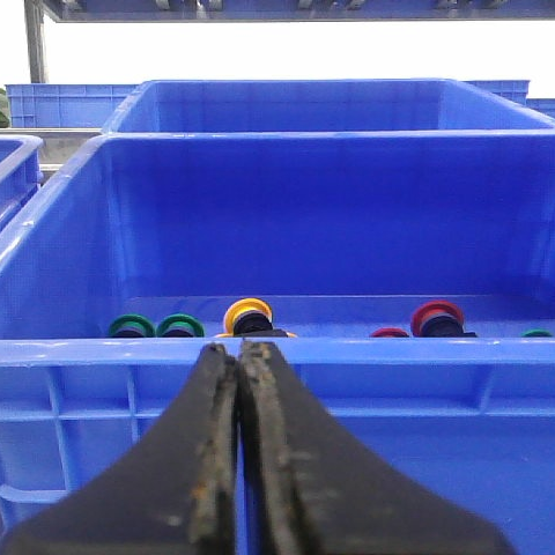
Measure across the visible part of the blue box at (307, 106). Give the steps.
True size: about 42.3 cm
Edge pixels: (119, 107), (516, 105)
Size in pixels = sqrt((516 - 119)^2 + (107 - 105)^2) = 397 px
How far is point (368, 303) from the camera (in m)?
0.54
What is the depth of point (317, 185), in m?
0.50
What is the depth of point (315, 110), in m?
0.77
